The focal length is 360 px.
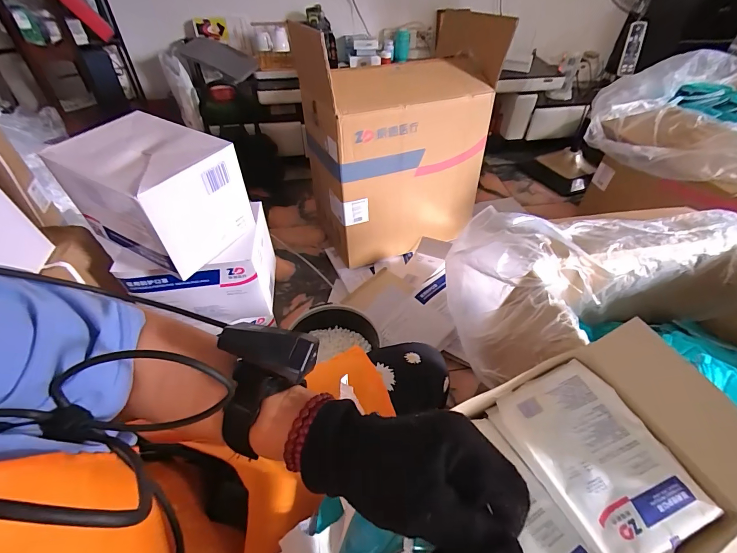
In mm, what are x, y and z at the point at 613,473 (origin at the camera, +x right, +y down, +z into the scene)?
(245, 197, 358)

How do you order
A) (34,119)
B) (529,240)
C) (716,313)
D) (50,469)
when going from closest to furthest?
1. (50,469)
2. (529,240)
3. (716,313)
4. (34,119)

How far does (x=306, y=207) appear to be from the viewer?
5.230 feet

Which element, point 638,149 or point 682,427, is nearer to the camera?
point 682,427

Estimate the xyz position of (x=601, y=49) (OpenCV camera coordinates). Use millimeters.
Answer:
(1254, -1220, 1927)

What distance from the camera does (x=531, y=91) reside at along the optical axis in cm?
180.0

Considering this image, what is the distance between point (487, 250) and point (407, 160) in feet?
1.848

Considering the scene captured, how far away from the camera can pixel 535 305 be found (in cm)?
60.2

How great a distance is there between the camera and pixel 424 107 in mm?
1061

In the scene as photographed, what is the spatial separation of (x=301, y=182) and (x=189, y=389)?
1.508 meters

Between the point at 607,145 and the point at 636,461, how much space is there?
114.7cm

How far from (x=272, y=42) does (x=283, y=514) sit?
5.332 feet

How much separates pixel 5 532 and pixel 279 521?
205 mm

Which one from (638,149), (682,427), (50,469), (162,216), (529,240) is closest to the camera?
(50,469)

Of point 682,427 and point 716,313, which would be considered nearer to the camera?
point 682,427

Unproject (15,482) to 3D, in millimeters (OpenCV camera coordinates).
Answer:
(-166, 97, 169)

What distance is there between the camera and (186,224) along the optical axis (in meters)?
0.601

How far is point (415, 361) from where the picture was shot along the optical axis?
0.544 m

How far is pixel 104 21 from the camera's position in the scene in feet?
4.167

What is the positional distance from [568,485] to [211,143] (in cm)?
68.8

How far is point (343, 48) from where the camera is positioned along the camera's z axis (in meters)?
1.602

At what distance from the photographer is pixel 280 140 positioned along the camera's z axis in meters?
1.689

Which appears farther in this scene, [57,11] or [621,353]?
[57,11]
